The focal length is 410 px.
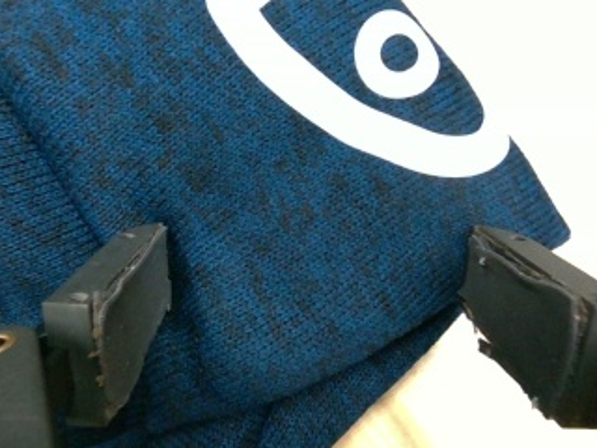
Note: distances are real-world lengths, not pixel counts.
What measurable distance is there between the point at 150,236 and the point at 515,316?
0.248ft

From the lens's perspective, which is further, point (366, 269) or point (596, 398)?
point (366, 269)

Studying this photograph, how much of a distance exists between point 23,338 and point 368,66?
3.96 inches

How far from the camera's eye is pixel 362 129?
106mm

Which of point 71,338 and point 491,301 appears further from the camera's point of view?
point 491,301

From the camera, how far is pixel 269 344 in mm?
90

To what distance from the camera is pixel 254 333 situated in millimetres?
90

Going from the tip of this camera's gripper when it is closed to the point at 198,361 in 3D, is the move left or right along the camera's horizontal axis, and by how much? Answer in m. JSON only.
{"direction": "left", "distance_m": 0.027}

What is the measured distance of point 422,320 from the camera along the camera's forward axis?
9.7 centimetres

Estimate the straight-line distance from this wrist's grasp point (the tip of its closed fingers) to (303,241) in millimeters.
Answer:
15

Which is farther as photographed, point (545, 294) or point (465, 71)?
point (465, 71)

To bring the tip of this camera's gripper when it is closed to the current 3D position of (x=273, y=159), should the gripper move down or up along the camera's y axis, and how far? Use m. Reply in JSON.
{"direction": "up", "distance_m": 0.023}

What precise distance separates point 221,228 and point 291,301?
2.4cm

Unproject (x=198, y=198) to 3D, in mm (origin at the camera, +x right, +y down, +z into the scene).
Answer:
(-24, -6, 97)

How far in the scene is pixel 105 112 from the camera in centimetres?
10.8

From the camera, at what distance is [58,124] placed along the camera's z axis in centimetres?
9.8

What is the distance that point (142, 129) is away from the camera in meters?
0.097

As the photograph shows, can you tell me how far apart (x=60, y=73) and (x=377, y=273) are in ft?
0.350

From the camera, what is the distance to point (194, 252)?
9.5 cm

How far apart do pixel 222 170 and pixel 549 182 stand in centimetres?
10.7

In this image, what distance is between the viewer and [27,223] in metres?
0.091

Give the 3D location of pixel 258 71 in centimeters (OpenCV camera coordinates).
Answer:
(-1.1, -4.0, 10.6)

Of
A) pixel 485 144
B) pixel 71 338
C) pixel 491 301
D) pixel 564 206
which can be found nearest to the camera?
pixel 71 338

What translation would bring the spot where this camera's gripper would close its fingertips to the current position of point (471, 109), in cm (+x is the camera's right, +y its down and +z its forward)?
(4.4, -3.8, 0.1)

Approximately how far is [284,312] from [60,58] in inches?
3.94

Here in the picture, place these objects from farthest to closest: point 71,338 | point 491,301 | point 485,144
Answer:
1. point 485,144
2. point 491,301
3. point 71,338

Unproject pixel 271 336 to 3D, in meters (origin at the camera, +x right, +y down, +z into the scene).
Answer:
(-0.006, 0.025, 0.091)
